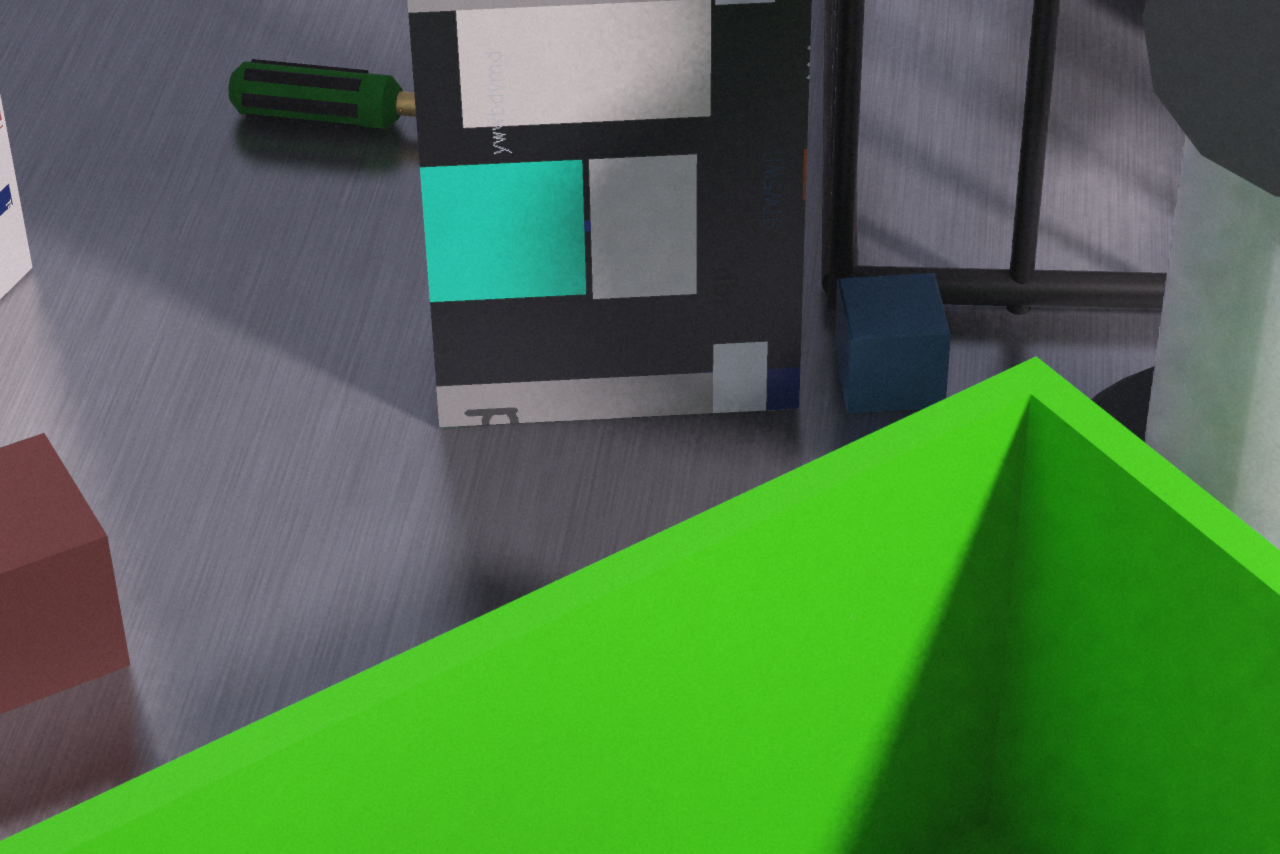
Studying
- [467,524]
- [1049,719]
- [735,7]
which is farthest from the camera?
[467,524]

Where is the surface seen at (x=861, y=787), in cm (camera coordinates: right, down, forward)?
(4.4, 7.1, 56.9)

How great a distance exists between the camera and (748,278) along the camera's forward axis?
0.686m

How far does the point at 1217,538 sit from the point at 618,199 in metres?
0.212

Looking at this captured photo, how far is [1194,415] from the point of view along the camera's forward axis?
0.607 m

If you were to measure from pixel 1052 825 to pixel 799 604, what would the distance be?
94mm

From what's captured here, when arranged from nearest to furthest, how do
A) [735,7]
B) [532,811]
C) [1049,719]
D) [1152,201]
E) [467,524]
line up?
[532,811], [1049,719], [735,7], [467,524], [1152,201]

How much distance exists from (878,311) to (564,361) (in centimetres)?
7.8

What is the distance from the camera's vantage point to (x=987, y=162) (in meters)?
0.794

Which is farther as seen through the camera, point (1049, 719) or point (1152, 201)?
point (1152, 201)

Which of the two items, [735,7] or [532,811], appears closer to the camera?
[532,811]

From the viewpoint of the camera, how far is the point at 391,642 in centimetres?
65.3

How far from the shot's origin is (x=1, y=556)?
61.8 cm

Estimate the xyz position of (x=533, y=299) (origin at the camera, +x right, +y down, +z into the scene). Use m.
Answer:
(-0.025, -0.030, 0.686)

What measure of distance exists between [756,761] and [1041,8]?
22.6 cm

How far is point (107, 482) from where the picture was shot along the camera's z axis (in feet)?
2.285

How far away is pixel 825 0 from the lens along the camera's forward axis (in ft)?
2.770

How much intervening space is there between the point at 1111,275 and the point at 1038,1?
86 mm

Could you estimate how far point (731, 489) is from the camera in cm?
69.2

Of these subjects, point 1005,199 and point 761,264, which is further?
point 1005,199

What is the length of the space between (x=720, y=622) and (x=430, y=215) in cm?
18.7

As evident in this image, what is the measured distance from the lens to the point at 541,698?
495 millimetres

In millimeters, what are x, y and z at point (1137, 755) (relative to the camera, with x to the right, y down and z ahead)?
(94, 62, 546)
